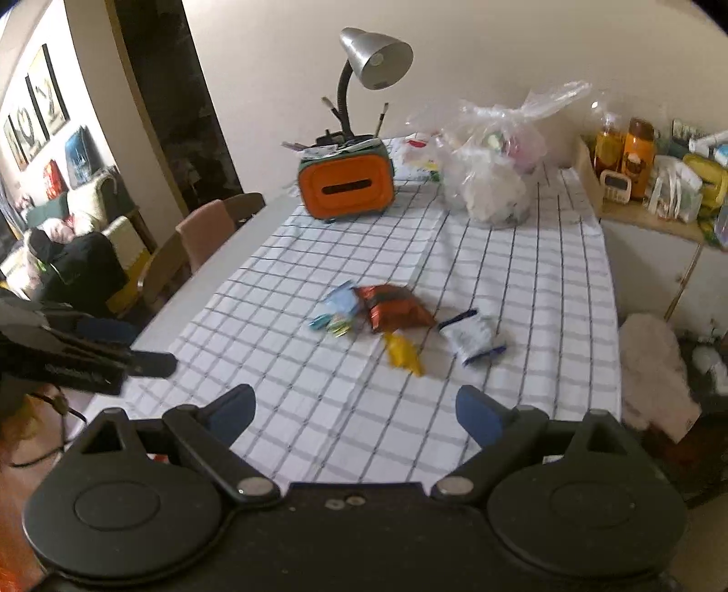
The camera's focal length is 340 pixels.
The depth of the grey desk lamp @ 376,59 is 563 millimetres.
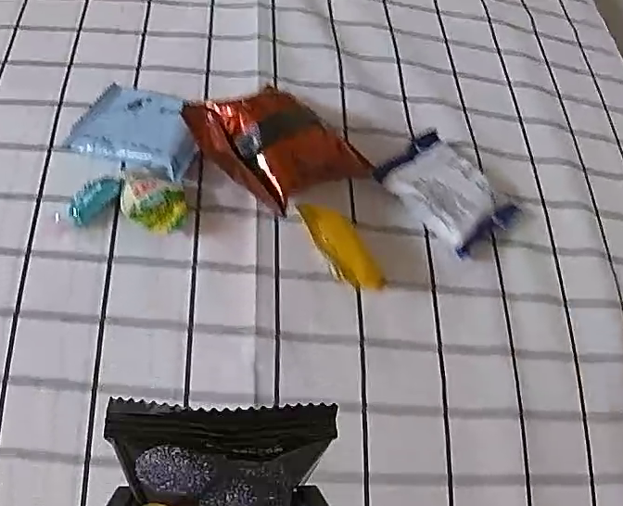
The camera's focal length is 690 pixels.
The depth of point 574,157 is 505 millimetres.
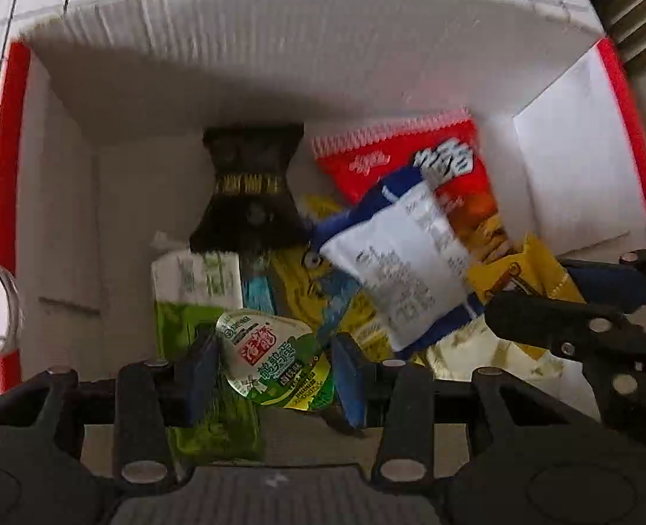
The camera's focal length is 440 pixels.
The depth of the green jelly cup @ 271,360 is 137 millimetres.
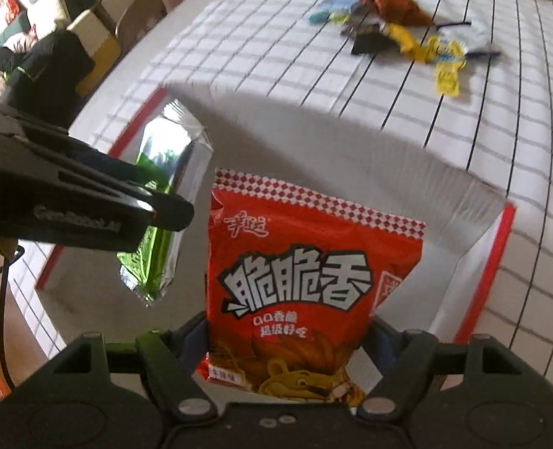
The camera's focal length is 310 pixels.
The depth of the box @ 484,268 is 132 millimetres.
